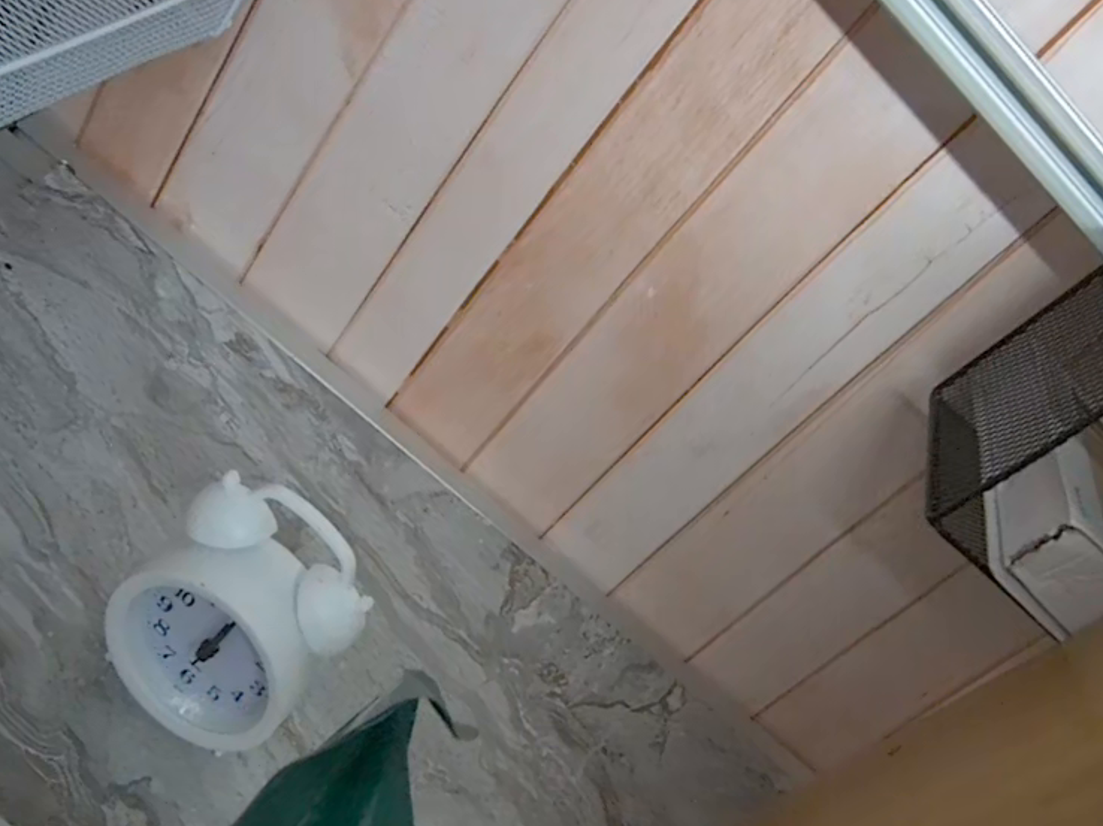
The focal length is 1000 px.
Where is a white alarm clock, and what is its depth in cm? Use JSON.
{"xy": [223, 619], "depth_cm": 41.5}
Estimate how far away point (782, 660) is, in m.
0.701
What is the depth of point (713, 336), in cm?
59.3
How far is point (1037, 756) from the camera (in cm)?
34.1
